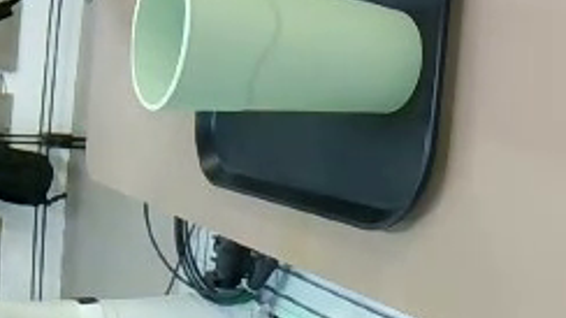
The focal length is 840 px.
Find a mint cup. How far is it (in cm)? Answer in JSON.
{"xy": [274, 33], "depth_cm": 43.9}
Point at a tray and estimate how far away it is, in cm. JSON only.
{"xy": [332, 159], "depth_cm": 58.8}
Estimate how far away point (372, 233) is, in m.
0.546
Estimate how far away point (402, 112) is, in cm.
51.6
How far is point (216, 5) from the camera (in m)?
0.415
